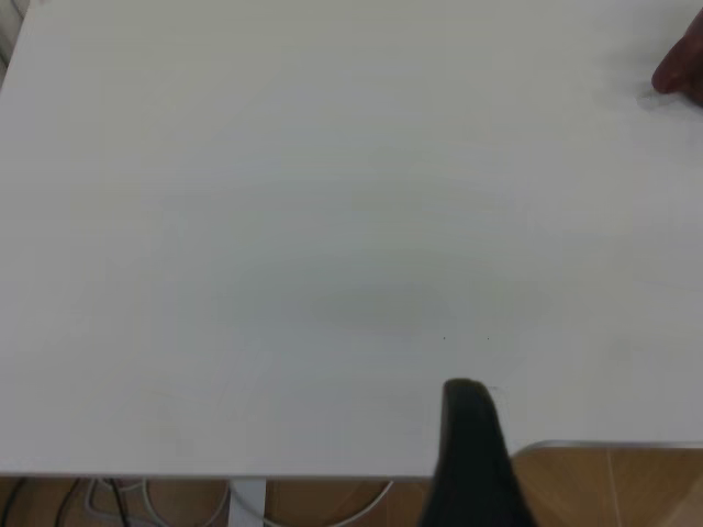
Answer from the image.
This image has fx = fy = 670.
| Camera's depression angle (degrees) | 63 |
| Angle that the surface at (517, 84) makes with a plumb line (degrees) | 90 |
